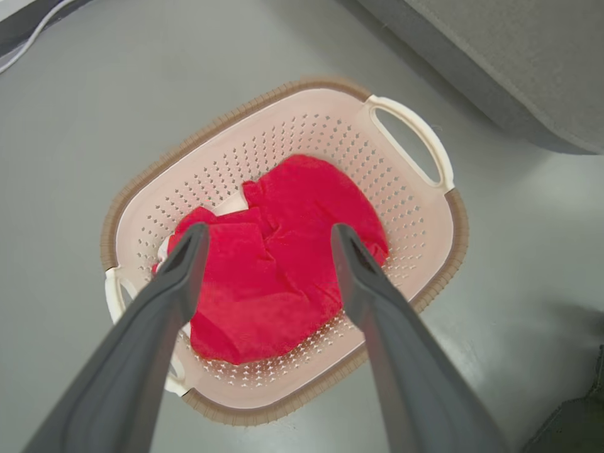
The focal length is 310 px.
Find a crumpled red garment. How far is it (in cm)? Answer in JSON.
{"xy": [279, 264], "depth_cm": 34.4}
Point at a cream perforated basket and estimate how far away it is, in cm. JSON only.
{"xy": [297, 119], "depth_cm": 32.1}
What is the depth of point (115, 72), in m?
0.42
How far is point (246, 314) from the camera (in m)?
0.27
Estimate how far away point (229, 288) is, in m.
0.29
